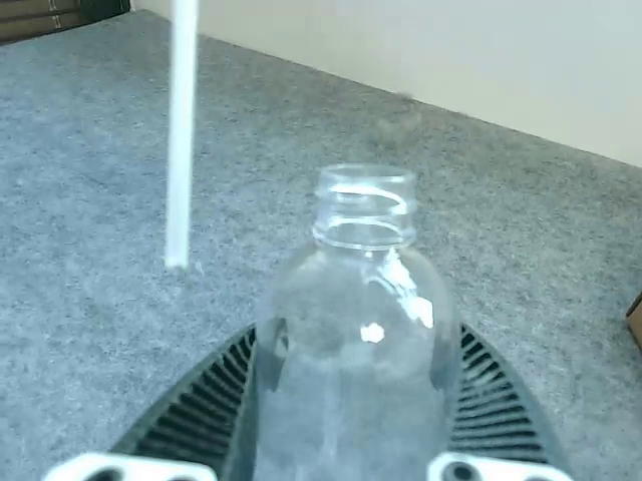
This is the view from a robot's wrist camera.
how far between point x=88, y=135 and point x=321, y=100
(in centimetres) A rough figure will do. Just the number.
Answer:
22
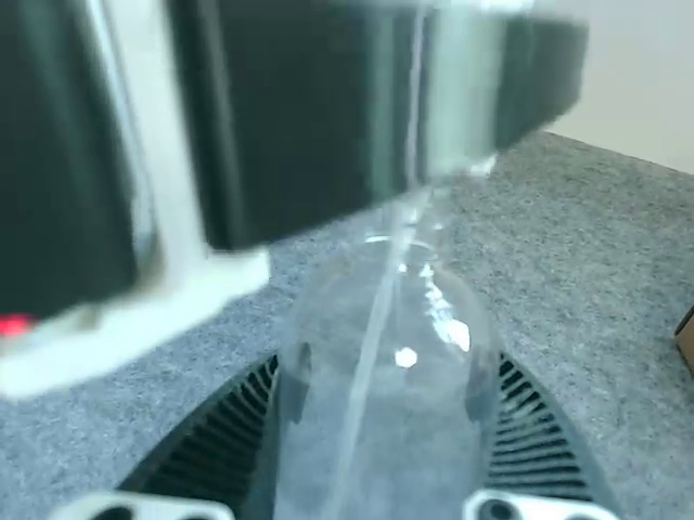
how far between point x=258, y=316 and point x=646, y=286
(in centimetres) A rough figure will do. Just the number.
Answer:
22
